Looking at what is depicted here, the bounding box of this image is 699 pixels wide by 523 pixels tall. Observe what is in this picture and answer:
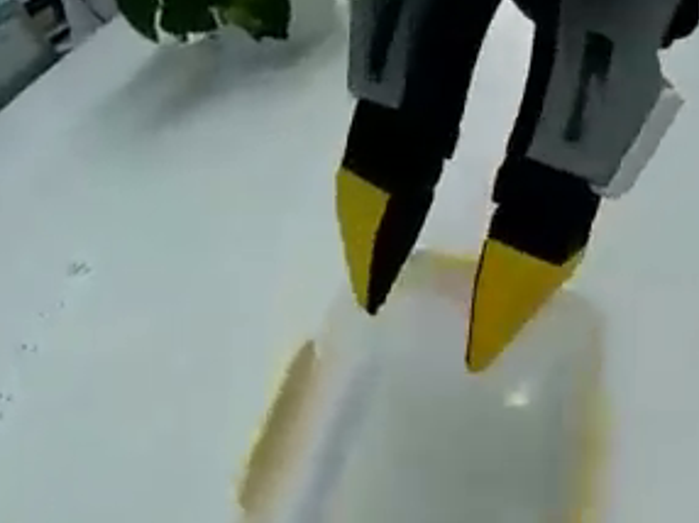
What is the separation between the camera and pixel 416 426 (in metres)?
0.237

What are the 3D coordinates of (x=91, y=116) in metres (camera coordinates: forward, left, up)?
(0.643, 0.364, 0.209)

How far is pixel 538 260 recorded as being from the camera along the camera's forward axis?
12.5 cm

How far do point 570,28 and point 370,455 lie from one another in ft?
0.658

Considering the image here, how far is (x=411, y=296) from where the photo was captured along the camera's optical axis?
0.291 meters

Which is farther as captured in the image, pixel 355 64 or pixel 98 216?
pixel 98 216

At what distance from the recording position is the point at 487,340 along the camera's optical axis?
14.0 centimetres

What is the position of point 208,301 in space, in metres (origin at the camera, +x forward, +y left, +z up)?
(0.331, 0.093, -0.025)

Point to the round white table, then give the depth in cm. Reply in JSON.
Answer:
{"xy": [8, 289], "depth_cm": 42.4}

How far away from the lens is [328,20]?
0.559 metres

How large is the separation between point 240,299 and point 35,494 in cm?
19.1

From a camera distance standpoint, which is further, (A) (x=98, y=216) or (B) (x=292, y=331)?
(A) (x=98, y=216)

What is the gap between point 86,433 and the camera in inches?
11.20

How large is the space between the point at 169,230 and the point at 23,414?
7.19 inches

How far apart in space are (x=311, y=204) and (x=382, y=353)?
14.1 centimetres

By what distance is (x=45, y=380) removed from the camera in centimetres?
32.7

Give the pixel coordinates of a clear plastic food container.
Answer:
(421, 460)

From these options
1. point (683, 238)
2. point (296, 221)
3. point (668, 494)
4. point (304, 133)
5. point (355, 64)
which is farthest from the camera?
point (304, 133)

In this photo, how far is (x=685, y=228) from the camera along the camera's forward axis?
273 millimetres
